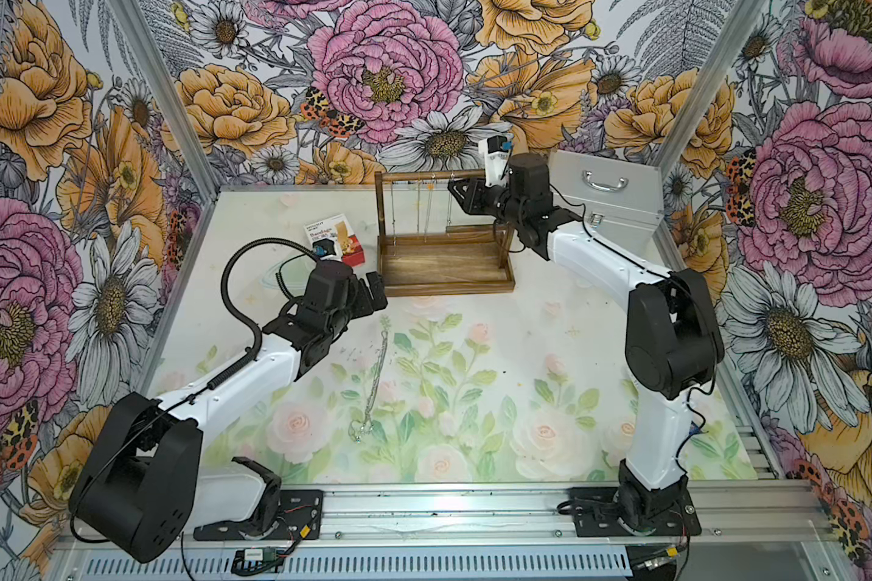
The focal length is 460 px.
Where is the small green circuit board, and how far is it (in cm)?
(246, 559), 73.1 cm
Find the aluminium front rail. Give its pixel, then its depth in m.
(447, 532), 0.752 m
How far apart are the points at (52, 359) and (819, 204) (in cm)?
126.3
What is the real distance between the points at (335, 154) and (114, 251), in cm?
54.1
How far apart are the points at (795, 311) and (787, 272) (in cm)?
6.9
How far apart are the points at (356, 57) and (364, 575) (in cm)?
94.4
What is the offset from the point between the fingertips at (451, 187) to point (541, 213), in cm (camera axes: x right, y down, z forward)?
12.7, 5.9, -19.4
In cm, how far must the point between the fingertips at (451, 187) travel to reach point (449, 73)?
27.8
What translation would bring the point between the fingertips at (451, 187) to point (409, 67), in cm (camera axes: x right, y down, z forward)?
-8.6, -26.9, 8.0
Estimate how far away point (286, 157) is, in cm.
120.9
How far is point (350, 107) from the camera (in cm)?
108.8
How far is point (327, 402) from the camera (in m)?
0.879
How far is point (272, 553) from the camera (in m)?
0.718
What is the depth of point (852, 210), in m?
0.709
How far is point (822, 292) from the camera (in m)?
0.761
